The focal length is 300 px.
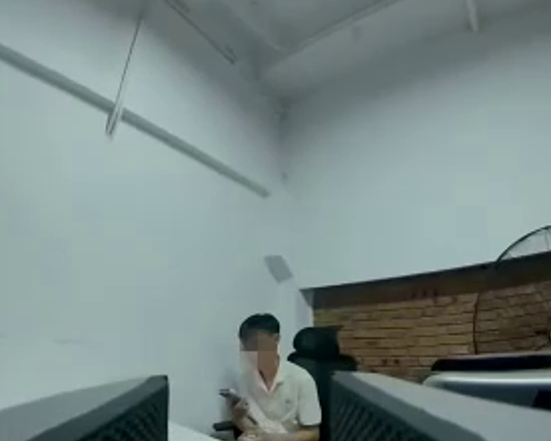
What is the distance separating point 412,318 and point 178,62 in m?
2.231

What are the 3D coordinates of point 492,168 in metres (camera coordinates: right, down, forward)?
(1.353, -0.332, 1.661)

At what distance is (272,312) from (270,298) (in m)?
0.101

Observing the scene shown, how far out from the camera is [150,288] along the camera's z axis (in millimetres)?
1342

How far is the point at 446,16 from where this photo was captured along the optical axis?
1952mm

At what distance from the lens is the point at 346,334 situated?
6.553 ft

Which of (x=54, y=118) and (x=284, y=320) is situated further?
(x=284, y=320)

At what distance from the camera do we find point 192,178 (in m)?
1.755

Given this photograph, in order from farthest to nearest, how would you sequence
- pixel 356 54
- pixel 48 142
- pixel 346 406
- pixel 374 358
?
pixel 356 54 > pixel 374 358 > pixel 48 142 > pixel 346 406

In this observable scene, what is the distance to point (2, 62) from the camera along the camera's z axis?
92.1 centimetres

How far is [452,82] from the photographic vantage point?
77.08 inches

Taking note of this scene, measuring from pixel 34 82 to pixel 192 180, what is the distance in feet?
3.208

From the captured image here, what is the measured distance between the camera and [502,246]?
1.523 meters

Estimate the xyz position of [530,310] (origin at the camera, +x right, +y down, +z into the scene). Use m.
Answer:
(1.472, 0.501, 1.411)

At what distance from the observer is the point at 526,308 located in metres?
1.430

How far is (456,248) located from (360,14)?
181.3 centimetres

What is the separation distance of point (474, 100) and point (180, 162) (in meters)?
2.005

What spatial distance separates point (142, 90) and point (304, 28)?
1537 mm

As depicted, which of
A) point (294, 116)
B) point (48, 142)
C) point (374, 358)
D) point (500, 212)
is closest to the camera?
point (48, 142)

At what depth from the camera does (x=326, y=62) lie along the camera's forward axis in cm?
245.1

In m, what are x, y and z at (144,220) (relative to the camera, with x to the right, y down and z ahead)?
(-0.644, -0.003, 1.406)

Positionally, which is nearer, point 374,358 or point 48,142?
point 48,142
